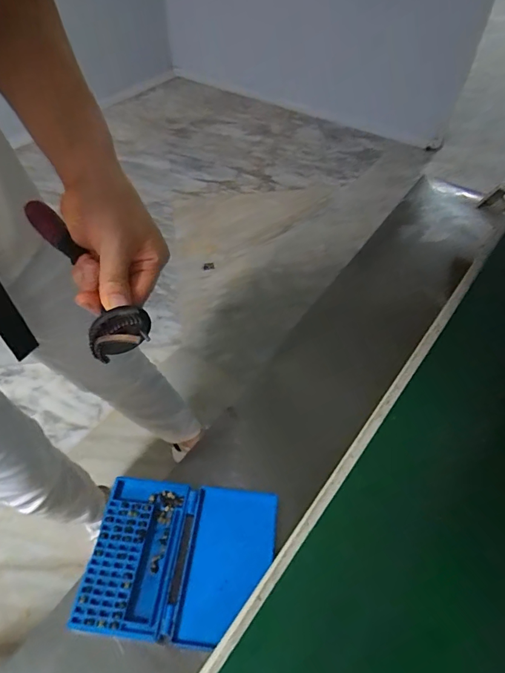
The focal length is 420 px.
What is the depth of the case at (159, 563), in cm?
30.1
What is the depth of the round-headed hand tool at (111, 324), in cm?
32.3
